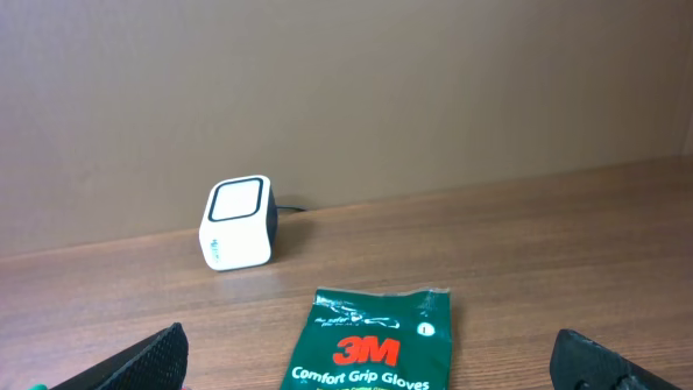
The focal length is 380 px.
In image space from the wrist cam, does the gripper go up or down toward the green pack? Down
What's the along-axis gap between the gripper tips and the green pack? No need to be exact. 14 cm
